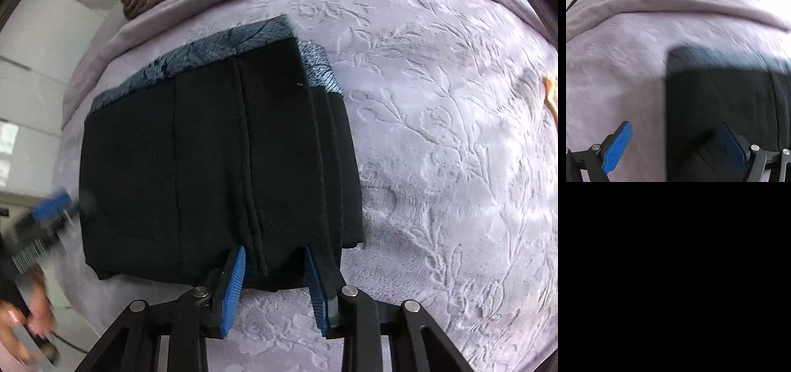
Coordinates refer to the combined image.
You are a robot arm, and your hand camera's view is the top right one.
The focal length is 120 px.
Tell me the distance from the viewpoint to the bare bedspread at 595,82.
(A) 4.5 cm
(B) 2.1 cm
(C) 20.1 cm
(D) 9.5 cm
(C)
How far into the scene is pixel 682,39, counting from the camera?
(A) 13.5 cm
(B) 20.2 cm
(B)
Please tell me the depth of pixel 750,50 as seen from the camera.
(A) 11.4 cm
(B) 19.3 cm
(B)
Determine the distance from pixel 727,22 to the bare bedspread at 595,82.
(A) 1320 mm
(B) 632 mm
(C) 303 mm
(C)
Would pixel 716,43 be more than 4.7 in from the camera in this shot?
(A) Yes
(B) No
(A)
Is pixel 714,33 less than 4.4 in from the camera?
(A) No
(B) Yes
(A)
